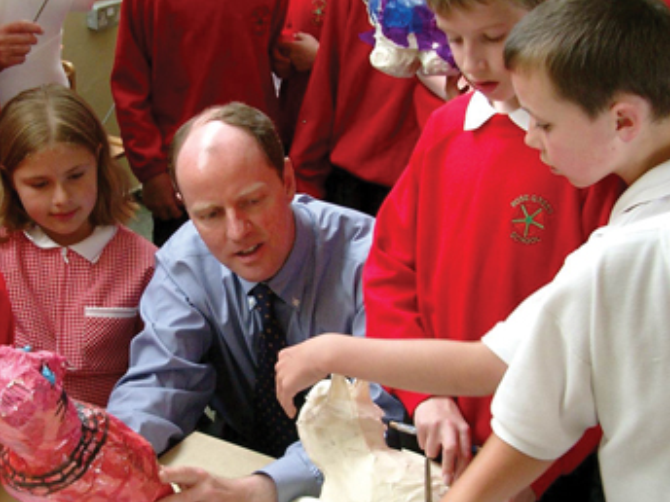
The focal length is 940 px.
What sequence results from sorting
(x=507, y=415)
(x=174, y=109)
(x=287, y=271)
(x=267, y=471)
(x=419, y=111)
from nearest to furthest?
(x=507, y=415), (x=267, y=471), (x=287, y=271), (x=419, y=111), (x=174, y=109)

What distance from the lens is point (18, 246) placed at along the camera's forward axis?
6.60 feet

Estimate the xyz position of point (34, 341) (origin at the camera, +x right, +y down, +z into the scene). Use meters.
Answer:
(-0.64, 0.19, 1.95)

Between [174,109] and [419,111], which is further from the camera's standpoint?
[174,109]

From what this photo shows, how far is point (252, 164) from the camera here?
168 cm

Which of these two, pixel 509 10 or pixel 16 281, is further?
pixel 16 281

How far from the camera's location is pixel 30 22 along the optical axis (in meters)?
2.31

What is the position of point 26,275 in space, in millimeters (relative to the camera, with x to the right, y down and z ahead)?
(-670, 52, 1991)

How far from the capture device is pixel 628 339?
1052 mm

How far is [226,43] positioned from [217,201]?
3.39 feet

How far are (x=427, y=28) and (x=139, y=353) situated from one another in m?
0.77

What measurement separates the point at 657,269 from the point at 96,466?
0.71 m

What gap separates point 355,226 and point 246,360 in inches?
13.3

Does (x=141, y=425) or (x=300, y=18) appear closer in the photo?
(x=141, y=425)

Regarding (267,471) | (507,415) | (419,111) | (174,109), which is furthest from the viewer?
(174,109)

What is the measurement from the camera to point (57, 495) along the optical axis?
1148 millimetres

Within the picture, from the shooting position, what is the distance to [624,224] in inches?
46.1

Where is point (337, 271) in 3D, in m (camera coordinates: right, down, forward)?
(0.00, 0.04, 1.80)

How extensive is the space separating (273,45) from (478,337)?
1.42 metres

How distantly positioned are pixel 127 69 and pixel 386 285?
1.32 m

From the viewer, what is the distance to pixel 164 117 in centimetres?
270

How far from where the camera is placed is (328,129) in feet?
8.35

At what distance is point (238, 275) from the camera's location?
1754 mm
